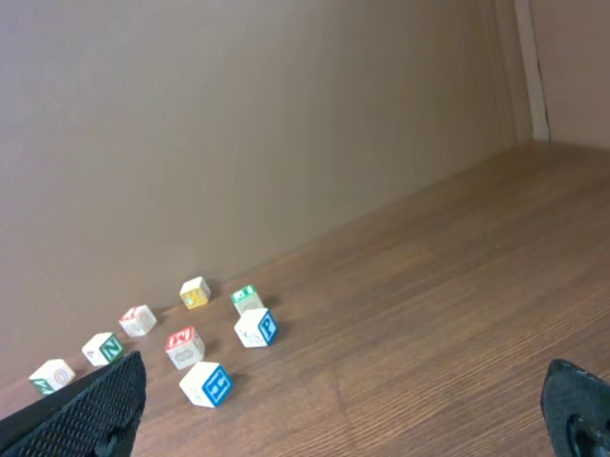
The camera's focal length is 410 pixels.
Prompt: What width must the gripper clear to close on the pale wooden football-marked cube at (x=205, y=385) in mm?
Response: About 43 mm

